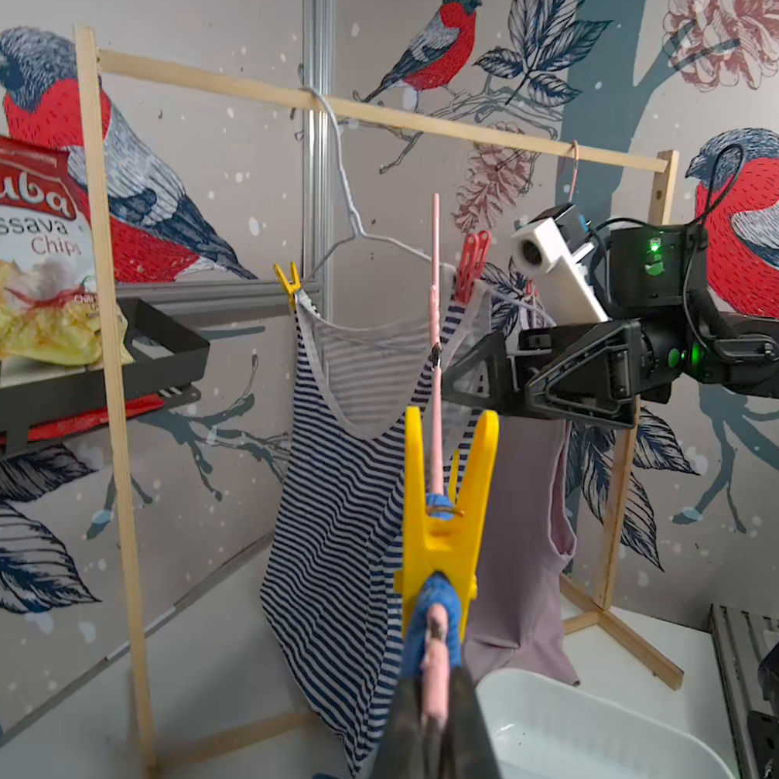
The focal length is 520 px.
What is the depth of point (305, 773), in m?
0.52
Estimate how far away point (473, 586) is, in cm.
11.0
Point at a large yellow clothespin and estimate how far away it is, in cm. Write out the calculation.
Position in the image: (442, 543)
Endpoints: (403, 520), (482, 525)
Span in pixels = sqrt((482 - 403)^2 + (525 - 520)^2) = 79 px
True span: about 1.7 cm
Depth = focal length * true span / span in pixels = 520 * 1.7 / 79 = 11.2 cm
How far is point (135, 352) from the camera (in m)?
0.60
